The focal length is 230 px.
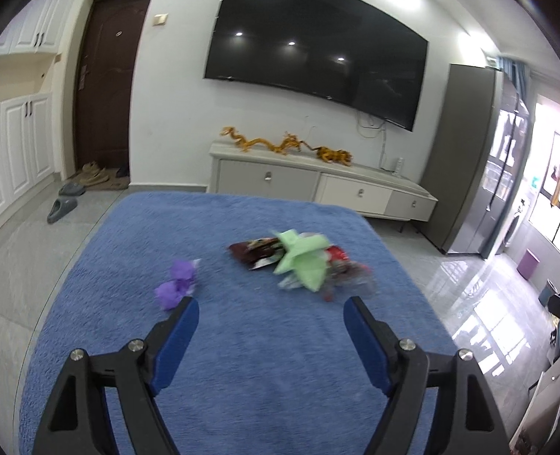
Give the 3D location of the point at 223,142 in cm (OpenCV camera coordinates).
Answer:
(-34.4, -53.1, 130.6)

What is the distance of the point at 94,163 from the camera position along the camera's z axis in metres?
1.556

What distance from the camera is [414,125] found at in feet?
4.762

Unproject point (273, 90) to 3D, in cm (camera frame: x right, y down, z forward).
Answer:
(-3.0, -85.2, 122.5)

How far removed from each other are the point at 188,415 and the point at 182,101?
1.463m

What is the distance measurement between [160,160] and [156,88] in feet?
1.617

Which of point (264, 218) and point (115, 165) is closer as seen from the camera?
point (264, 218)

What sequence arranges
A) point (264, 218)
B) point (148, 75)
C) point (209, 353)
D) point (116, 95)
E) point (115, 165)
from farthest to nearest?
point (115, 165), point (116, 95), point (148, 75), point (264, 218), point (209, 353)

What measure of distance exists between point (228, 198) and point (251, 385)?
39.7 cm

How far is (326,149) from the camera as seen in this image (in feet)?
4.561

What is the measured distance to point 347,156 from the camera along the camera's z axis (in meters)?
1.426

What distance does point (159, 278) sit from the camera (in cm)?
26.7

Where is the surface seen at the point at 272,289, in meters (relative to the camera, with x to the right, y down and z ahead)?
(-0.009, 0.084, 0.299)

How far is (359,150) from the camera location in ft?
5.148

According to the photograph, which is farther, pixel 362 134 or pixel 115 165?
pixel 115 165

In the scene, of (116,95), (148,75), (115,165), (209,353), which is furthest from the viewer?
(115,165)

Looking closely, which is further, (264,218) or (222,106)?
(222,106)

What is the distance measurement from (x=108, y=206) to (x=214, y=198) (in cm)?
122.5

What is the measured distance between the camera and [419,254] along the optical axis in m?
1.481

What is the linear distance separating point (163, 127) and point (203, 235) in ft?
3.960

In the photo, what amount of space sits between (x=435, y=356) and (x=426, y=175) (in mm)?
2220

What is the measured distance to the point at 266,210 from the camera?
48.1 cm

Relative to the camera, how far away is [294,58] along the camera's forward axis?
1.078 m
